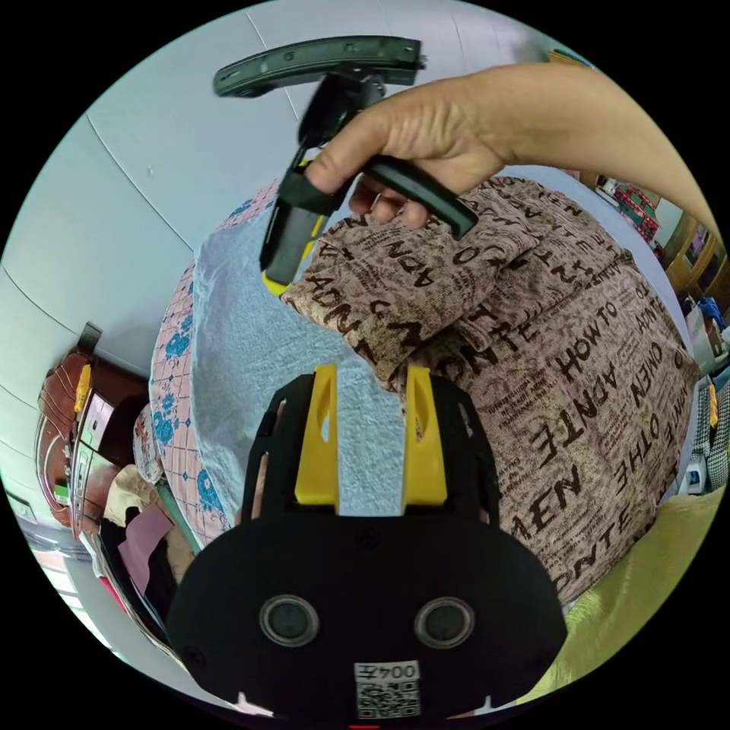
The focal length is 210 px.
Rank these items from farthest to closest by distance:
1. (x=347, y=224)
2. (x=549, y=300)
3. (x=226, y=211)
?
(x=226, y=211), (x=347, y=224), (x=549, y=300)

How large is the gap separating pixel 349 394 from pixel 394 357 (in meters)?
0.110

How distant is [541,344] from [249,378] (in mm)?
478

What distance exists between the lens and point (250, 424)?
1.008 ft

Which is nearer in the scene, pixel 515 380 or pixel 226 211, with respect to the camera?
pixel 515 380

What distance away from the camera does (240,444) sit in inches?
11.46

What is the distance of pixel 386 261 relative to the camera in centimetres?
34.8

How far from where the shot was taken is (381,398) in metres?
0.289

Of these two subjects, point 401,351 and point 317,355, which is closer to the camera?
point 401,351

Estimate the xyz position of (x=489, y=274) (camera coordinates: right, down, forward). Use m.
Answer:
(0.152, -0.118, 0.224)

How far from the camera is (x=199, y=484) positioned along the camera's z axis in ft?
0.984

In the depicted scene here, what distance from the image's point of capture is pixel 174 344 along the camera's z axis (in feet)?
1.479

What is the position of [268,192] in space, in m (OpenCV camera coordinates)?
(-0.420, -0.765, 0.674)

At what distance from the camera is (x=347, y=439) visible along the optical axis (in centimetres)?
27.9

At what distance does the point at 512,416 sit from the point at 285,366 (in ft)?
1.122

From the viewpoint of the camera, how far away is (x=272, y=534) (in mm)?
45

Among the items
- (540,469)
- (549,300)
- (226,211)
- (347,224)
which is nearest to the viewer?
(540,469)

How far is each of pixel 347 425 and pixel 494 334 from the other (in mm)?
236

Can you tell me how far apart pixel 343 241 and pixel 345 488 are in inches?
16.84

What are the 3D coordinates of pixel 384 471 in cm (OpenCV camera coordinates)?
(2.4, 12.8, 25.6)

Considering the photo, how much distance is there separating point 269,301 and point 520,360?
45.2 cm

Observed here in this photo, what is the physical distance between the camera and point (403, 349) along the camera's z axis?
0.693 feet
